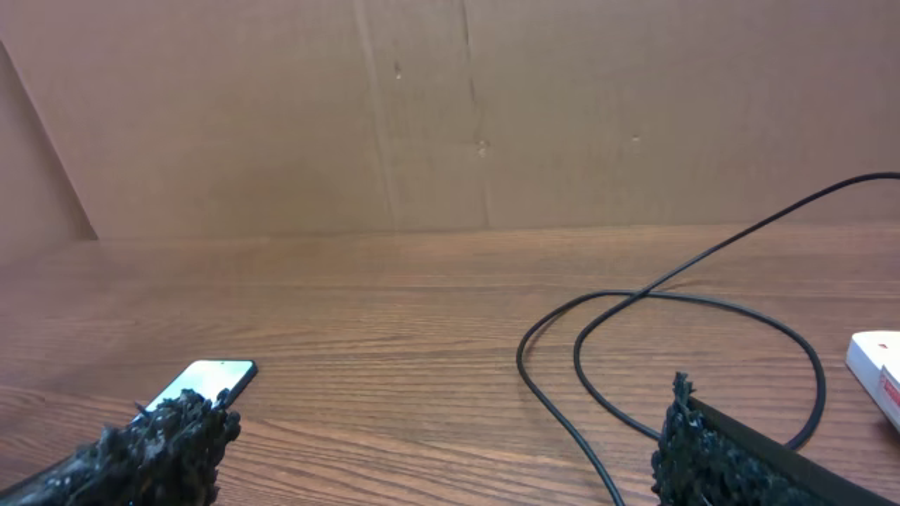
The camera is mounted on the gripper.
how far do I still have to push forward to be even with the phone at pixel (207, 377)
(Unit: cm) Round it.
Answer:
26
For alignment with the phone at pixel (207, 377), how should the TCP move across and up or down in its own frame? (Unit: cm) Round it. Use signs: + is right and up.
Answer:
(-22, -21)
